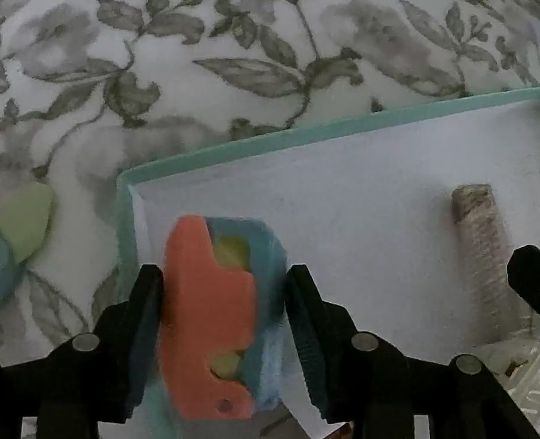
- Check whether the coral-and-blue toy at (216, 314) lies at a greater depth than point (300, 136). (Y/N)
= N.
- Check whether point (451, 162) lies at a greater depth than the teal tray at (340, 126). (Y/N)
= Y.
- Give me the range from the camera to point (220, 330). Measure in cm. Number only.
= 10.6
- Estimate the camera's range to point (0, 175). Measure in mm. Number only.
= 158
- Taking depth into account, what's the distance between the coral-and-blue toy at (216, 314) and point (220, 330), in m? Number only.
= 0.005
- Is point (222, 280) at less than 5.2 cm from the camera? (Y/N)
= N.
